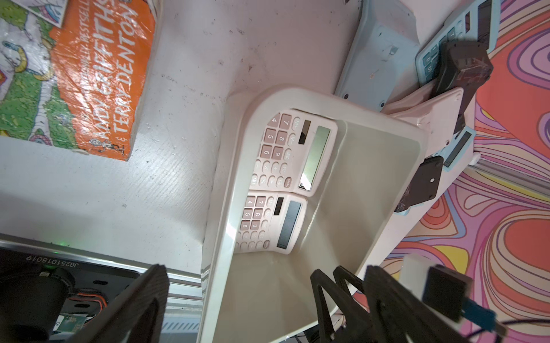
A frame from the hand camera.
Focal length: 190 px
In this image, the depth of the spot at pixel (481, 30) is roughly 349 mm.
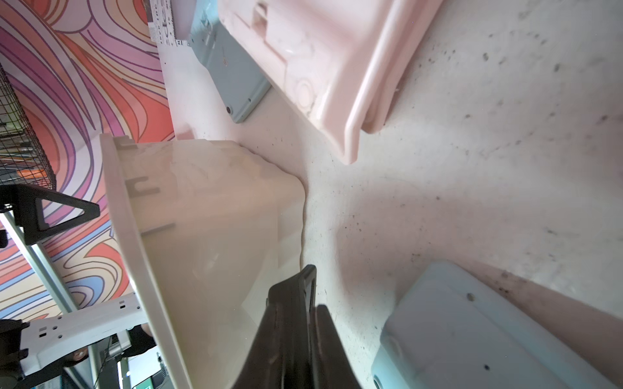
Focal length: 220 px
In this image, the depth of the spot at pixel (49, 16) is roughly 452 mm.
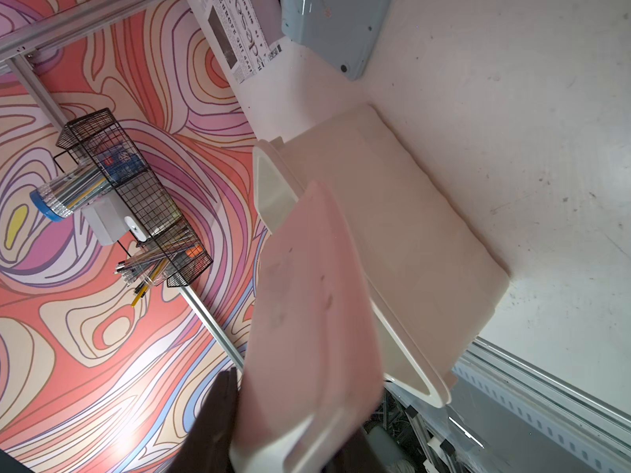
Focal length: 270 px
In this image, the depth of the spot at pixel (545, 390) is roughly 357 mm.
